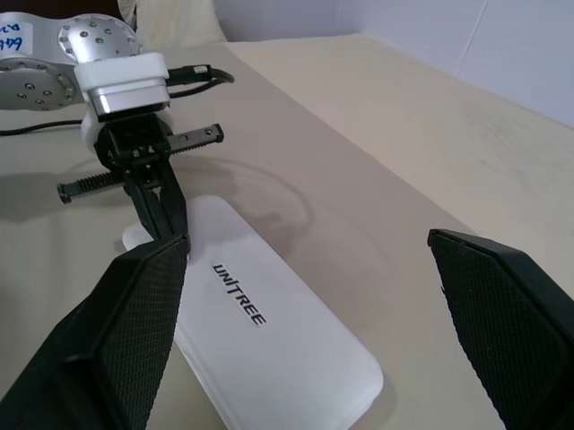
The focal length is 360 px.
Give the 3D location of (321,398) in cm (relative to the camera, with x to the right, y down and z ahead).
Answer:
(2.3, 11.0, 21.0)

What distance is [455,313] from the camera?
8.8 cm

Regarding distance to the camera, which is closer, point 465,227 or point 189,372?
point 189,372

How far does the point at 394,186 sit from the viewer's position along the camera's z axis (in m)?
0.38

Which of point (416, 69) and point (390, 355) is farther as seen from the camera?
point (416, 69)

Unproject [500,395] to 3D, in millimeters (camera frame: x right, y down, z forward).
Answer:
(43, 36, 70)

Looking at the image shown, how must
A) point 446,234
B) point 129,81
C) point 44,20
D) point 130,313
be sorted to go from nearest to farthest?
1. point 130,313
2. point 446,234
3. point 129,81
4. point 44,20

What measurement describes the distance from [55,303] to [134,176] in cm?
10.3

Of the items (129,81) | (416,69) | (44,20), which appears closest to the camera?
(129,81)

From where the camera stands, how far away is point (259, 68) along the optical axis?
59.2cm

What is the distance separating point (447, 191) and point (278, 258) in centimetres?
22.8

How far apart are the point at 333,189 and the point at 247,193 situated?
88 mm

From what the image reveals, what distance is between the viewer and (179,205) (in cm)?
24.4

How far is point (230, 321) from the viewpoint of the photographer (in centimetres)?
23.7

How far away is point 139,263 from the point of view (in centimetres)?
7.4

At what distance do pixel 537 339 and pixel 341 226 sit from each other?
0.846 ft

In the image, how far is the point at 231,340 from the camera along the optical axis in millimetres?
227

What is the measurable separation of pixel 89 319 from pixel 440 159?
1.483ft

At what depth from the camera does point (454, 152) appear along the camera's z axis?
455mm

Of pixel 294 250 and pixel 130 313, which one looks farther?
pixel 294 250

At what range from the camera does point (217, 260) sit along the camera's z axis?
269 millimetres

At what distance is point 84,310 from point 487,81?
719 mm

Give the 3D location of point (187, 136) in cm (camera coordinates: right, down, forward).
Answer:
(-6.8, -5.6, 25.4)
